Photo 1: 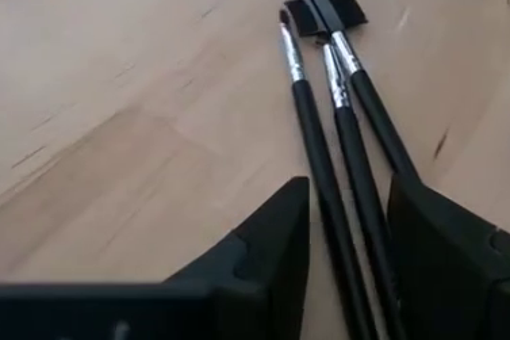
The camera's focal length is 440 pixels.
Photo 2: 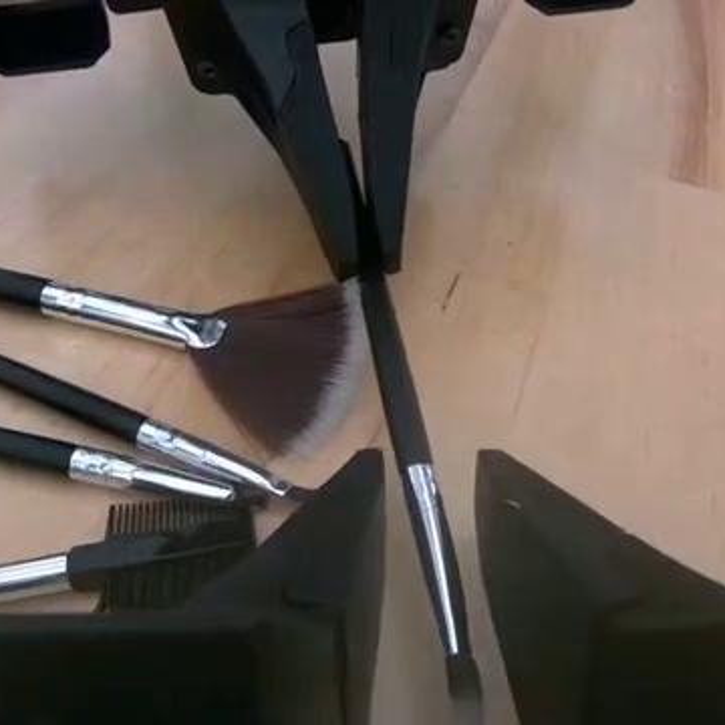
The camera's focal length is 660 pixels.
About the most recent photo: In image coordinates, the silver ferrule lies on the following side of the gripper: left.
